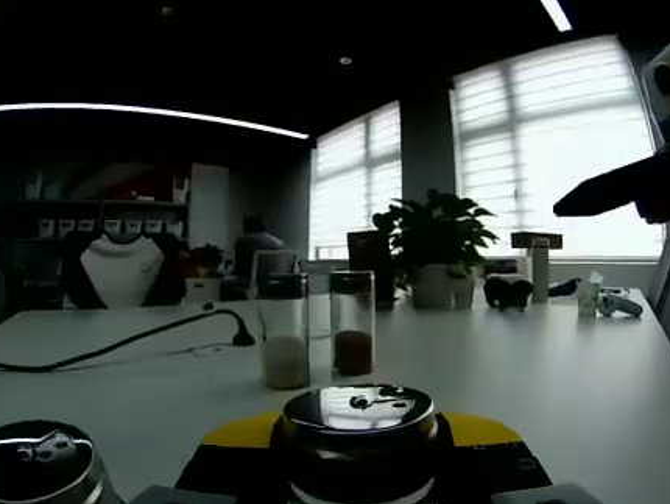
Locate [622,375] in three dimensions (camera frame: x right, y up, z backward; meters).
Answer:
(0.340, -0.143, -0.257)

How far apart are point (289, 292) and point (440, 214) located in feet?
2.530

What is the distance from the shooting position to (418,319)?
761 mm

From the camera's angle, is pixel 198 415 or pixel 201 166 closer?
pixel 198 415

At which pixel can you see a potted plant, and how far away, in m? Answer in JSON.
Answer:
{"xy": [435, 247], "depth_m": 0.951}

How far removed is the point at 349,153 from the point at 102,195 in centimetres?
364.6

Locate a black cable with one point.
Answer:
(105, 353)

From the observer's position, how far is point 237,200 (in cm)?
519.1

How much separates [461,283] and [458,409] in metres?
0.702

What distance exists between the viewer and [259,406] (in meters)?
0.278

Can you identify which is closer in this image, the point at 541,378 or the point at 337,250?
the point at 541,378

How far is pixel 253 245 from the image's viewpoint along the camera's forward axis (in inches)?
109.59

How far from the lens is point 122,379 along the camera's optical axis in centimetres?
30.3

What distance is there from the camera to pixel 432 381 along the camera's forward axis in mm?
337

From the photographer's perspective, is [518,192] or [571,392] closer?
[571,392]

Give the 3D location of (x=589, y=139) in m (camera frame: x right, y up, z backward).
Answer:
(1.799, 0.851, -1.732)

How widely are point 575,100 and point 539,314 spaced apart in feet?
6.877

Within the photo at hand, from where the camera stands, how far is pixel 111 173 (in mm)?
4028

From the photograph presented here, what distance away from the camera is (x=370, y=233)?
114.8cm

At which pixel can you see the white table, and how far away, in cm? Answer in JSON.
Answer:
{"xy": [557, 384], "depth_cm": 27.7}
